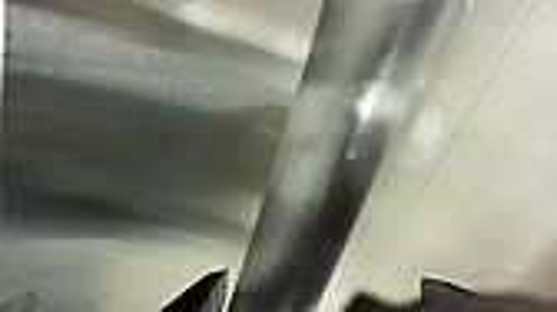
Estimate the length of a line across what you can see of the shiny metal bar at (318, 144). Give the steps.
Real size ≈ 3.8 cm
Edges: (285, 131), (377, 169)
Size in pixels = √((377 - 285)² + (169 - 131)²) = 100 px
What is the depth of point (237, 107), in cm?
24.0
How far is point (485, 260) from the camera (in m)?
0.750
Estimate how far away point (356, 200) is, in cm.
11.7
